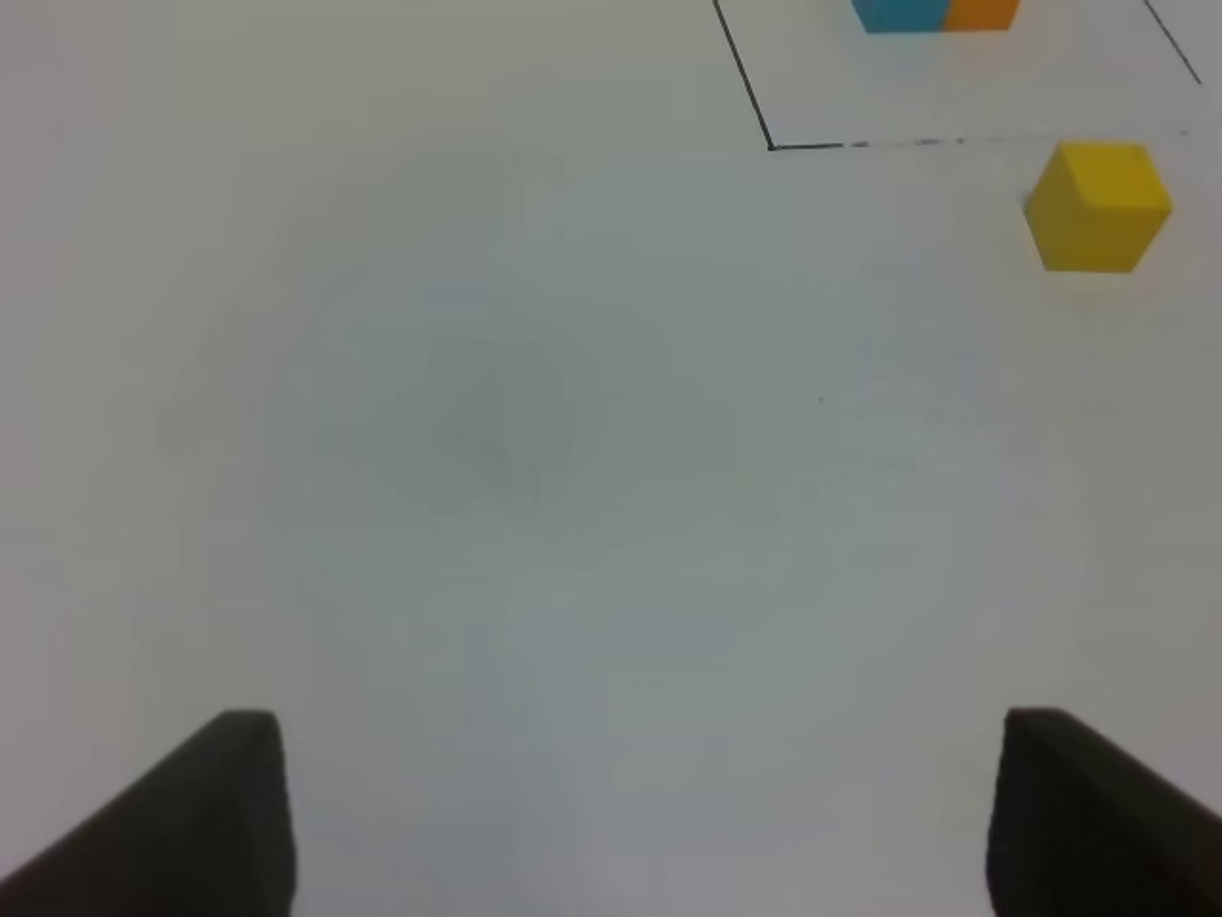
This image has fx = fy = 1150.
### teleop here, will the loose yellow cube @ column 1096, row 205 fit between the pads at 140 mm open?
Yes

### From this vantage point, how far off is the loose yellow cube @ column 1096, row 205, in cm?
47.7

